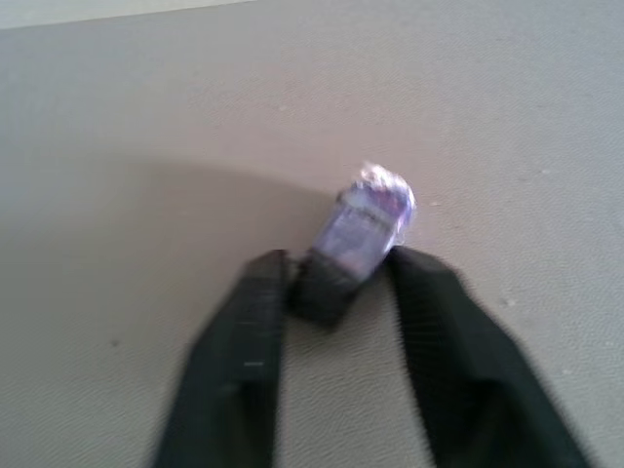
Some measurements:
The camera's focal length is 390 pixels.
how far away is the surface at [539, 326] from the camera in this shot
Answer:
93 mm
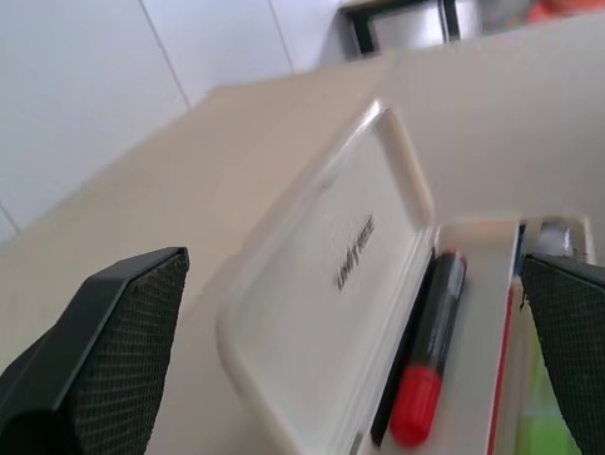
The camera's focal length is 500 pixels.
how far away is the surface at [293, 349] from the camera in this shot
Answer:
175 mm
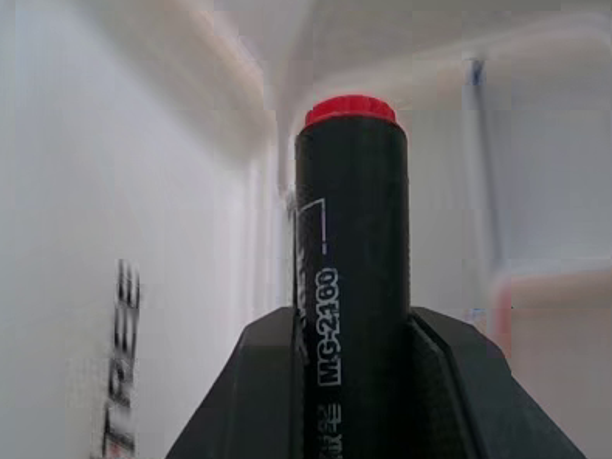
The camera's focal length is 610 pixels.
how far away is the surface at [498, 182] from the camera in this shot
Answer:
159 mm
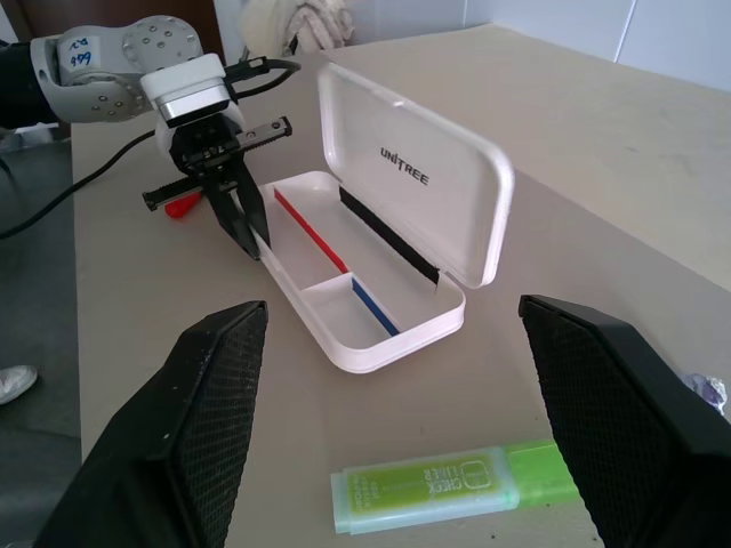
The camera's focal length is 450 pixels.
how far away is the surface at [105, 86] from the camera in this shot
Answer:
305 mm
